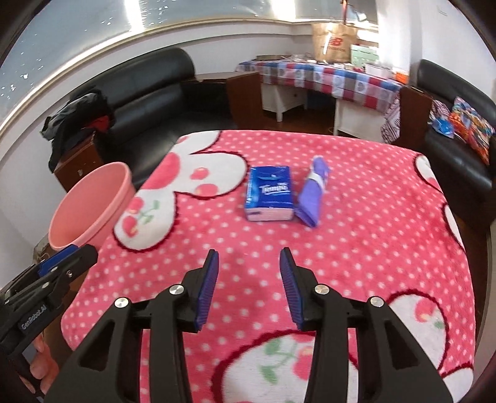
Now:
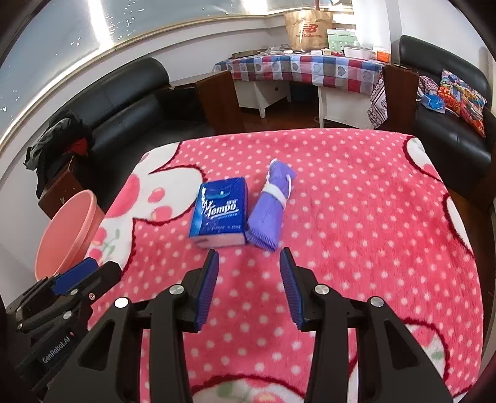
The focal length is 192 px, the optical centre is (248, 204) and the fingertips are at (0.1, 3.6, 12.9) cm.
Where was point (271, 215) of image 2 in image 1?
[315, 198]
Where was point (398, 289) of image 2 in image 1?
[406, 266]
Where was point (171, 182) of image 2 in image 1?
[214, 164]
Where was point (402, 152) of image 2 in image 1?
[412, 166]
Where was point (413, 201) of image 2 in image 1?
[418, 204]
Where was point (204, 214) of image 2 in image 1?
[260, 190]
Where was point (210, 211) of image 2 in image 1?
[264, 189]
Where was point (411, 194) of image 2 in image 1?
[417, 198]
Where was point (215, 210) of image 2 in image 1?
[270, 188]
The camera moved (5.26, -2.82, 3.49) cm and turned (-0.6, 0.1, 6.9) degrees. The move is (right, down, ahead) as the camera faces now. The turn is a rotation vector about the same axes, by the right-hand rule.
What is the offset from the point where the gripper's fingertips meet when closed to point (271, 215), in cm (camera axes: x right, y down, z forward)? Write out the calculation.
Same point in image 1: (315, 198)
Lens distortion: too large to triangulate
Depth by eye ≈ 16.9 cm
Right of the camera = (x - centre x) · depth / focal length = (271 - 248) · 16.9 / 192 = 2.0 cm
Down from the camera = (y - centre y) · depth / focal length = (215 - 204) · 16.9 / 192 = 1.0 cm
From the fingertips = (right, down, depth) - fingertips = (2.0, 1.0, 16.9) - (0.1, 3.6, 12.9) = (1.9, -2.6, 4.0) cm
Would closing now pinch that exact spot? no
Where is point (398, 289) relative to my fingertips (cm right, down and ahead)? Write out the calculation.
Same point in image 1: (406, 266)
Lens distortion: too large to triangulate
Depth by eye ≈ 11.6 cm
Right of the camera ≈ 13.0 cm
Down from the camera ≈ 7.4 cm
From the fingertips = (right, down, depth) - fingertips = (13.0, 7.4, 11.6) - (0.1, 3.6, 12.9) = (12.9, 3.8, -1.3) cm
Would closing now pinch that exact spot? no
